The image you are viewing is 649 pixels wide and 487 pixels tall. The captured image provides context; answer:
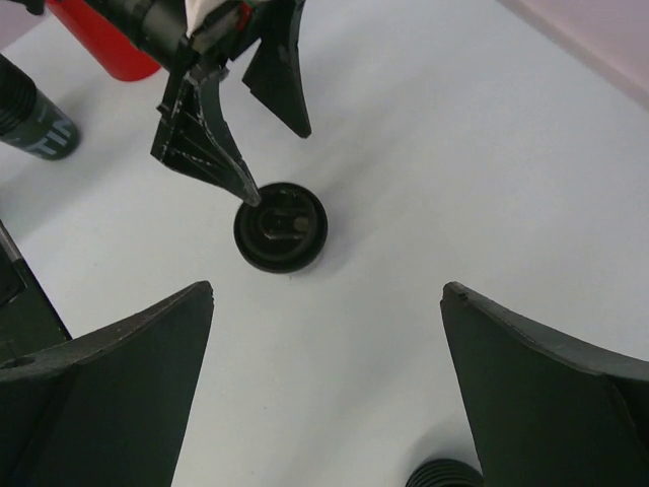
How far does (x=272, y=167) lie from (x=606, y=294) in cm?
40.4

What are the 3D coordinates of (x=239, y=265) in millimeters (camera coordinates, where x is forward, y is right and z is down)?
(470, -106, 23)

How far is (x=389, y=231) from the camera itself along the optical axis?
1.512 ft

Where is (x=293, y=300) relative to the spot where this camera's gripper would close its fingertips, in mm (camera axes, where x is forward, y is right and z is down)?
(303, -39, 46)

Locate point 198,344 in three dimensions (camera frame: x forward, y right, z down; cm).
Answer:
(13.4, -4.5, 3.3)

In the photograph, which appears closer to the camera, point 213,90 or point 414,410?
point 213,90

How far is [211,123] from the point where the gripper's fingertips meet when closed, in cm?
16.6

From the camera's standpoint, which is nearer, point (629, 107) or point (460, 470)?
point (460, 470)

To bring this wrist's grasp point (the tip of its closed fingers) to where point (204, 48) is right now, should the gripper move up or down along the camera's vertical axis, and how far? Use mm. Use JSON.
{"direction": "up", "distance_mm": 138}

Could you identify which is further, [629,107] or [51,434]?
[629,107]

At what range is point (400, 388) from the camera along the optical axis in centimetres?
41.5

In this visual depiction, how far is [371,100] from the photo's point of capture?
0.51m

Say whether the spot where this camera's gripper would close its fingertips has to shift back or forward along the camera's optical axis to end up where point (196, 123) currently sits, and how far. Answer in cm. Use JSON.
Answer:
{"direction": "forward", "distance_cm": 11.3}

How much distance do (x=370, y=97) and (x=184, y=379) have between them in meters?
0.46

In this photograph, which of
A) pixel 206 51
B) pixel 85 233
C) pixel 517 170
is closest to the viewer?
pixel 206 51

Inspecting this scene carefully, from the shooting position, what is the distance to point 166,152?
0.28m

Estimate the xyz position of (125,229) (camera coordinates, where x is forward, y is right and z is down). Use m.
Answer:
(0.499, -0.258, -0.020)

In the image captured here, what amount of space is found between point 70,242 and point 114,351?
50.9 cm

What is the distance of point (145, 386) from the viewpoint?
3.81 inches

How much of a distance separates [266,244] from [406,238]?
175mm

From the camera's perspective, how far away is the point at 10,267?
0.50 meters

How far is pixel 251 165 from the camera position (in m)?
0.50

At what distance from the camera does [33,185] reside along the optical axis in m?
0.53

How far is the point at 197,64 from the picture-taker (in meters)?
0.22

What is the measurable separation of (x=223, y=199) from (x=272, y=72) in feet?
0.67

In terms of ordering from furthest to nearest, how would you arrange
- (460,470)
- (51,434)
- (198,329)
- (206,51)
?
(460,470)
(206,51)
(198,329)
(51,434)

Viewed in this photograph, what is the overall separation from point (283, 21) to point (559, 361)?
299 millimetres
